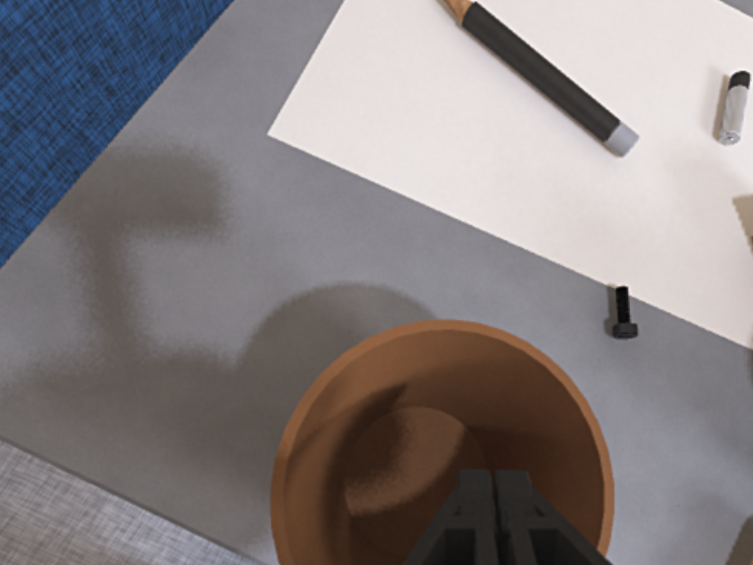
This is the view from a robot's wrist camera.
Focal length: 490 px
- pre-approach gripper alignment for the marker at (541, 73): 4 centimetres right, 11 centimetres up
- alignment offset from the gripper axis to the battery at (735, 108): 15 centimetres right, 10 centimetres up
- the cup at (410, 451) separation from fingertips: 9 centimetres
